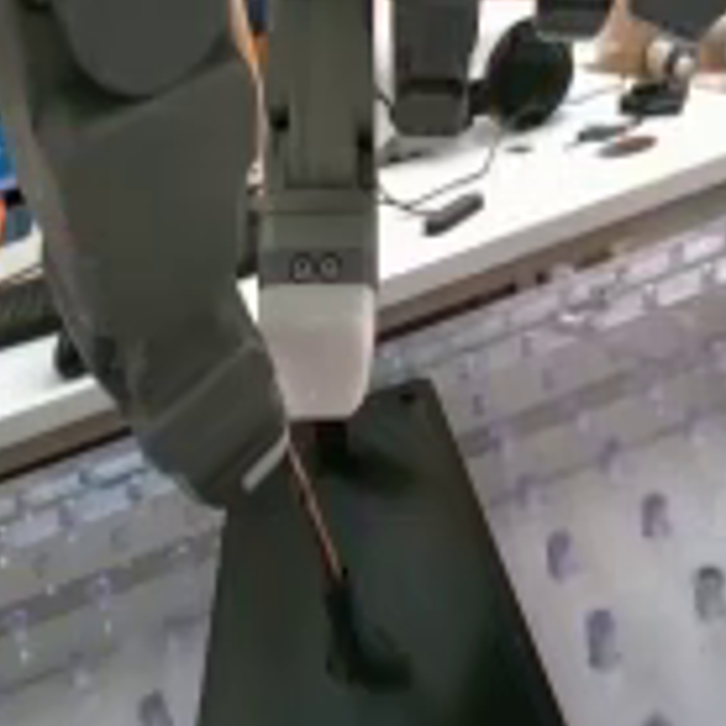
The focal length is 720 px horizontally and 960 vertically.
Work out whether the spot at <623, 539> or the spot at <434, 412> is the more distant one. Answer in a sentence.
As for the spot at <623, 539> and the spot at <434, 412>, the farther away is the spot at <434, 412>.
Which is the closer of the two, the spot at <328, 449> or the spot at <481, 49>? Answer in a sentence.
When the spot at <328, 449> and the spot at <481, 49> are compared by distance to the camera, the closer is the spot at <328, 449>.
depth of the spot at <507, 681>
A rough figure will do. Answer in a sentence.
The camera sees the spot at <507, 681> at a depth of 0.14 m.
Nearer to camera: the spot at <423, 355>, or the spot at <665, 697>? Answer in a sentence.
Between the spot at <423, 355> and the spot at <665, 697>, the one more in the foreground is the spot at <665, 697>.
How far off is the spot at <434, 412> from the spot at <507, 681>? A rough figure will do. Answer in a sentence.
The straight-line distance between the spot at <507, 681> and the spot at <434, 412> is 0.09 m.
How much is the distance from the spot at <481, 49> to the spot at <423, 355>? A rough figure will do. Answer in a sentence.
The actual distance between the spot at <481, 49> and the spot at <423, 355> is close to 0.74 m.
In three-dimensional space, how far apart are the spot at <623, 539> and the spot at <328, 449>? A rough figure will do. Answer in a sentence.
The spot at <623, 539> and the spot at <328, 449> are 0.09 m apart.
